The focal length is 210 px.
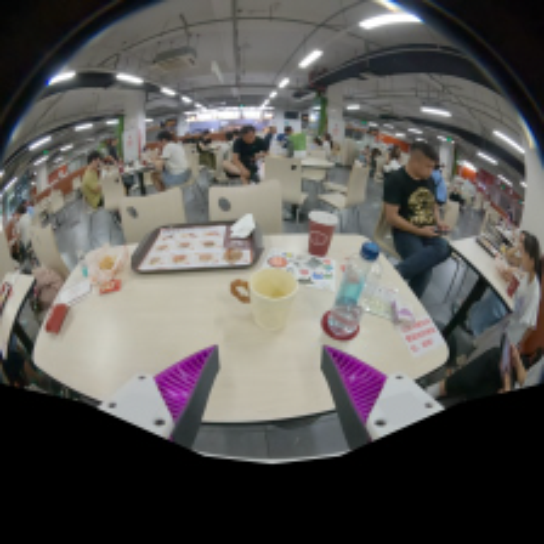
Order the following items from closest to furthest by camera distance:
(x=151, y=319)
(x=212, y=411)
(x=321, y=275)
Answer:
1. (x=212, y=411)
2. (x=151, y=319)
3. (x=321, y=275)

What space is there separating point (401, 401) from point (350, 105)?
8338 mm

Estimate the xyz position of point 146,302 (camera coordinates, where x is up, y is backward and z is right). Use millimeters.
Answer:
(-80, -465, -320)

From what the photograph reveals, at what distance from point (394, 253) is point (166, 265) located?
57.44 inches

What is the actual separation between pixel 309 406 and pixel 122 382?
358mm

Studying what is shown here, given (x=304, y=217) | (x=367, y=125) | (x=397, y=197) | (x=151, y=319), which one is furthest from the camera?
(x=367, y=125)

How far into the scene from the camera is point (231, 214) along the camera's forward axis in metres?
0.901

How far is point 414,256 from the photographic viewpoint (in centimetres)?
108.1

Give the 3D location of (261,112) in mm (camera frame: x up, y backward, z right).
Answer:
(5492, -5846, -427)

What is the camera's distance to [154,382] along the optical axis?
0.082 metres

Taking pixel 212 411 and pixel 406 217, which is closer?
pixel 212 411

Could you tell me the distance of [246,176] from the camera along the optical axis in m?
2.385

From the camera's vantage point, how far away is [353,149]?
5.488 metres

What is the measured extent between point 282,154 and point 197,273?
2.281 meters

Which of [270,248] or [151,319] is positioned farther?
[270,248]

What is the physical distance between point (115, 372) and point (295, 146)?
104.57 inches

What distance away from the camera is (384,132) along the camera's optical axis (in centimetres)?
571.4

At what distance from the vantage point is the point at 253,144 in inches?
92.86

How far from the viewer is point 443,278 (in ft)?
6.111

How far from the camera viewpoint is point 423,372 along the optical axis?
0.330 m

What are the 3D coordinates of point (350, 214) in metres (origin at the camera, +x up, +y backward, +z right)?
(0.853, -3.012, 1.183)

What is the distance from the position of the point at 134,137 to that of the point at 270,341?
7.542 metres

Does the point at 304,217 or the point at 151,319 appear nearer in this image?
the point at 151,319
